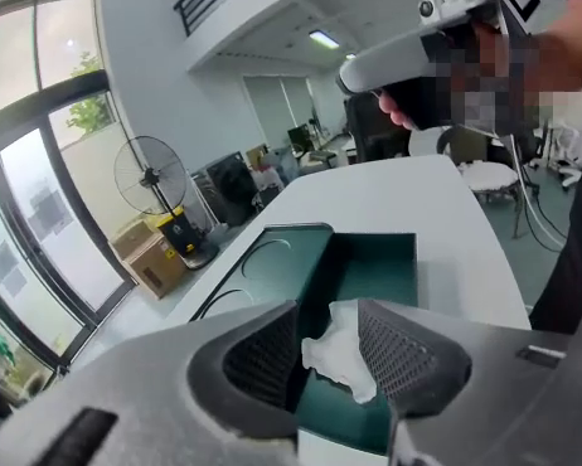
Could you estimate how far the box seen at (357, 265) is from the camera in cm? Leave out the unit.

28.9

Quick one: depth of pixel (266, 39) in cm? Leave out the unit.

250.4

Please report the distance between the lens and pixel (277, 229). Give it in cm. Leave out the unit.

34.4

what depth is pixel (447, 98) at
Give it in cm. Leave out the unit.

10.2

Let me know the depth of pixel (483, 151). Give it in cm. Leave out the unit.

80.5

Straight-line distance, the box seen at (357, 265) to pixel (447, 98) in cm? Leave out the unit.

25.2

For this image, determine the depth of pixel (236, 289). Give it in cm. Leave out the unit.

26.7

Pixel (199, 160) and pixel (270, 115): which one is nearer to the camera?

pixel (199, 160)

